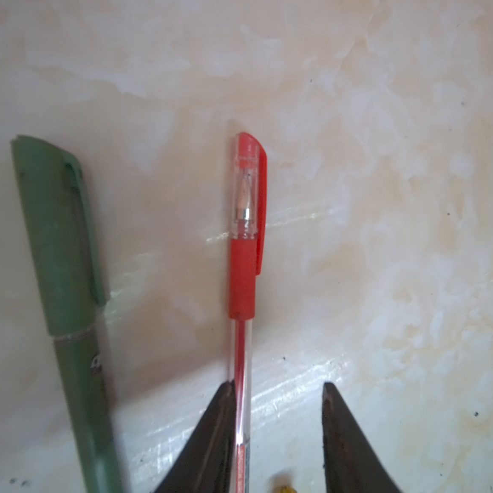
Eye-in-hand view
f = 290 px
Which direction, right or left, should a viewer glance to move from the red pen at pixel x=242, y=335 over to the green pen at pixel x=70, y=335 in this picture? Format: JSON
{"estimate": "left"}

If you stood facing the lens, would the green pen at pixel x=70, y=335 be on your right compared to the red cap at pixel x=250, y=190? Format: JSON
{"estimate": "yes"}

